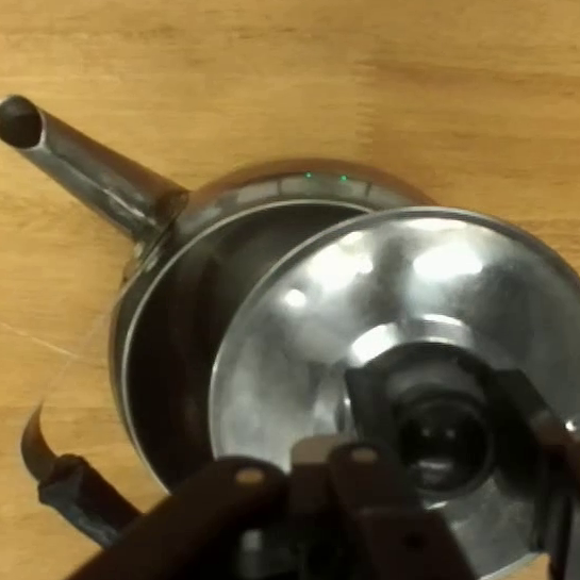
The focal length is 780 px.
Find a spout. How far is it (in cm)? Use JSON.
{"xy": [90, 167], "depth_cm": 19.3}
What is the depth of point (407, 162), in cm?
25.5
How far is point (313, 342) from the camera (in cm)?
16.5
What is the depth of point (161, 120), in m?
0.25
